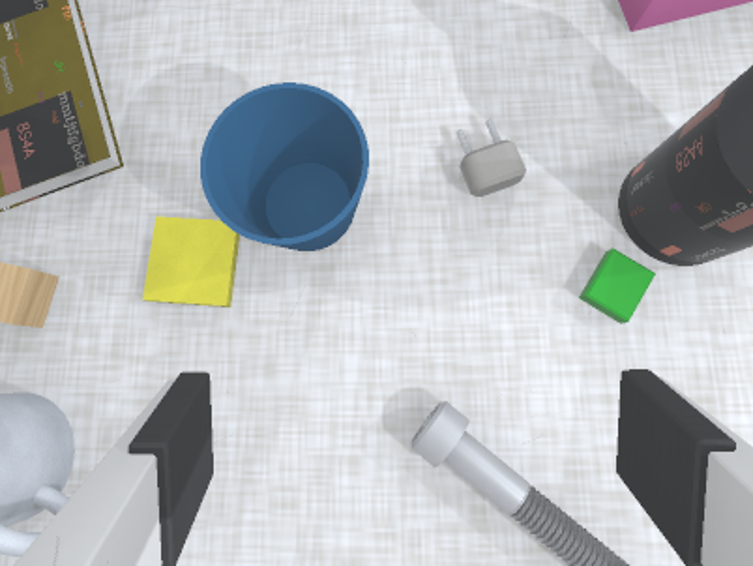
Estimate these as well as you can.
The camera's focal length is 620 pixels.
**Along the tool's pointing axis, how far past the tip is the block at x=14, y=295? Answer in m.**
roughly 0.235m

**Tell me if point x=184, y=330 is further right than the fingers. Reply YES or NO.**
NO

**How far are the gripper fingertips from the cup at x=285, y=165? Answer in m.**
roughly 0.285m

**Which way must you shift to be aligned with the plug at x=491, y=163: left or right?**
right

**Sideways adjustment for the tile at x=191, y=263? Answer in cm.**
11.0cm to the left

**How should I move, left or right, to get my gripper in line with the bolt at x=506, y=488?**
right

